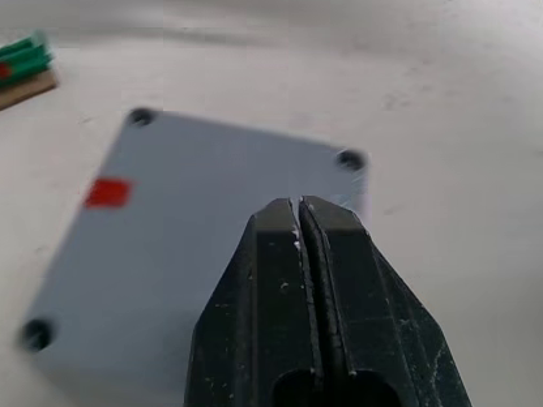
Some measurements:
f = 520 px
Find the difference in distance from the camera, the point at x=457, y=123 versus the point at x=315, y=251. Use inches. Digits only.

6.5

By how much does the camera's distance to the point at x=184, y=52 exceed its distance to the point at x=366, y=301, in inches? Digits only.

7.2

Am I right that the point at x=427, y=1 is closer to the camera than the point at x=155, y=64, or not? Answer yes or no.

No.

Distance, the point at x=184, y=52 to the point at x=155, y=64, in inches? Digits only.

0.6

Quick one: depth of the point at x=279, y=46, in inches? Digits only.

10.1

